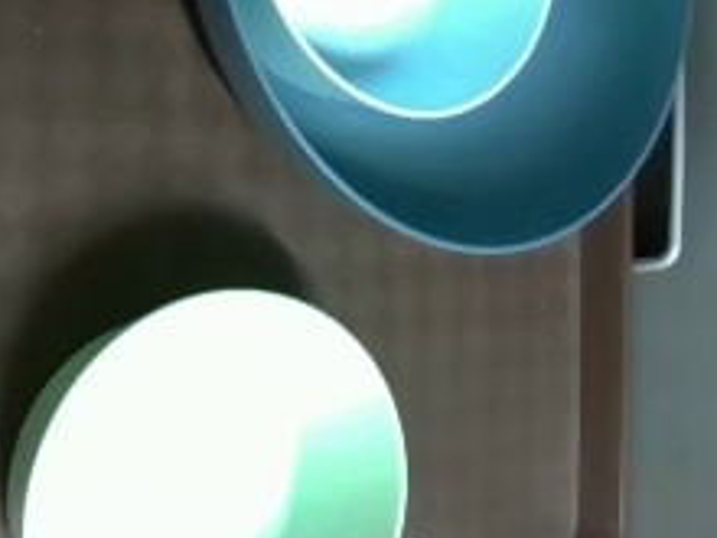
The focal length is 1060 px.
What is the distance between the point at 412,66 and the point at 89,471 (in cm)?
16.3

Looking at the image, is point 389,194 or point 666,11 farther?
point 666,11

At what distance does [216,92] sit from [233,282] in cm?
6.0

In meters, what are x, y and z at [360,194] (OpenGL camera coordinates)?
(0.000, 0.022, -0.311)

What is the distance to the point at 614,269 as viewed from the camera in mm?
431

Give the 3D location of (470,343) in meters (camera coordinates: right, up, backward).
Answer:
(0.041, -0.028, -0.399)

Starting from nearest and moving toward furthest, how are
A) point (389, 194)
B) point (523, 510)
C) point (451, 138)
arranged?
1. point (389, 194)
2. point (451, 138)
3. point (523, 510)

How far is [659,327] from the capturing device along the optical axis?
0.43 meters

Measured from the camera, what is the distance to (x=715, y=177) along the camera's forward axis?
0.41 meters

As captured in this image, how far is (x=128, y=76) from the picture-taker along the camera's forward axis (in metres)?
0.31

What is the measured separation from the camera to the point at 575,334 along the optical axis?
43.3cm

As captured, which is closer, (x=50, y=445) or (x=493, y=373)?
(x=50, y=445)

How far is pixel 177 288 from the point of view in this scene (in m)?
0.32

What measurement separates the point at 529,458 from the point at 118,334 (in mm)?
198

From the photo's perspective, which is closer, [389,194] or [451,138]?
[389,194]

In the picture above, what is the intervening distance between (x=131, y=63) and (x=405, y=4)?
0.10m

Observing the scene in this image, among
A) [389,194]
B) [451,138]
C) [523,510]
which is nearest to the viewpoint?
[389,194]

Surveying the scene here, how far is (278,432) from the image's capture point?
33.5 centimetres

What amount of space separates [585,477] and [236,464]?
167mm

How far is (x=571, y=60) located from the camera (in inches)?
15.61

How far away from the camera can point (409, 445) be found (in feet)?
1.25

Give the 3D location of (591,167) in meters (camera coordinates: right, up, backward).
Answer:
(0.078, 0.034, -0.370)

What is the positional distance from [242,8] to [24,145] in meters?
0.07
